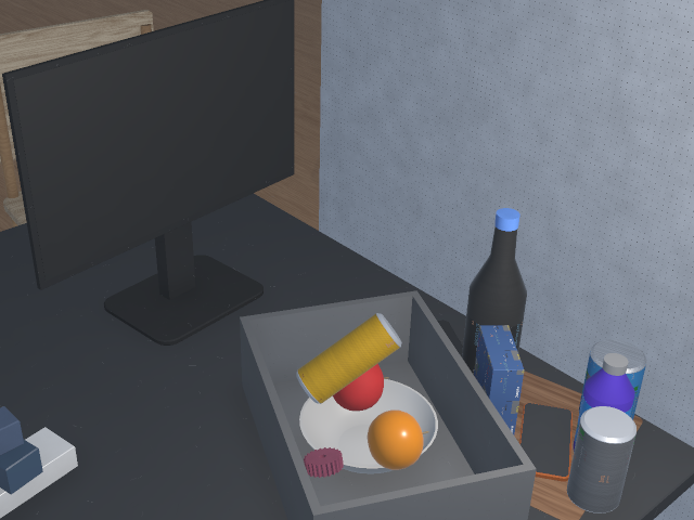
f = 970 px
Q: From this vantage point, how far off is the can at (x=348, y=359), in m? Roughly is fine.
A: That's 1.2 m.
Q: Can you tell how far the monitor at (x=155, y=156) is from the camera, in m? Roughly is fine.
A: The camera is 1.4 m from the monitor at (x=155, y=156).
Q: What's the z-distance of the gear at (x=323, y=462) from the camera, in m? Roughly is fine.
A: Around 1.2 m.
Q: What's the depth of the block at (x=20, y=467) in this frame, in m? Roughly is fine.
A: Maybe 1.1 m.
Q: Estimate the real-world distance between the block at (x=20, y=467) and the gear at (x=323, y=462). Answer in m. Roughly is fine.
A: Approximately 0.4 m.
Q: Is the gap between the camera and the spot at pixel (x=421, y=346) smaller than 1 m?
A: Nope.
Q: How far into the scene is the spot at pixel (x=611, y=177), counting from the camera, in m? Roughly is fine.
A: I'd say 1.7 m.
Q: Has the spot at pixel (x=370, y=330) got more than 0.6 m of space between it and the camera?
A: Yep.
